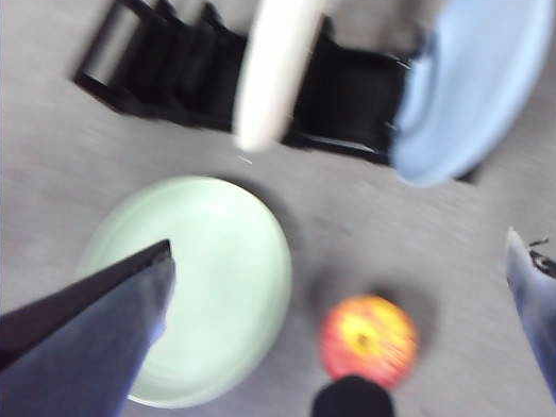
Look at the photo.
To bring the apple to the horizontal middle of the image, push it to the left.
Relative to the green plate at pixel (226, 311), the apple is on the right in the image.
